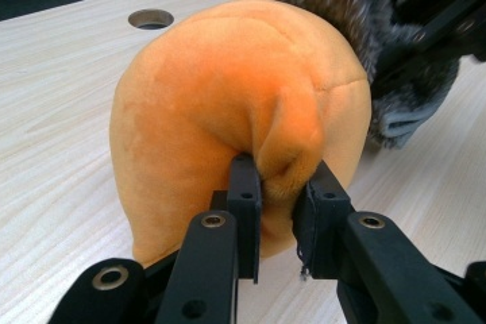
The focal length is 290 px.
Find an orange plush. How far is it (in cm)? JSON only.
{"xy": [246, 84], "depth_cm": 9.2}
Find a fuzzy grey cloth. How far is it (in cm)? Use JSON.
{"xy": [359, 16], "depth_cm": 15.3}
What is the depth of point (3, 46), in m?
0.27
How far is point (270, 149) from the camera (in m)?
0.09
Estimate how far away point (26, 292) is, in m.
0.14
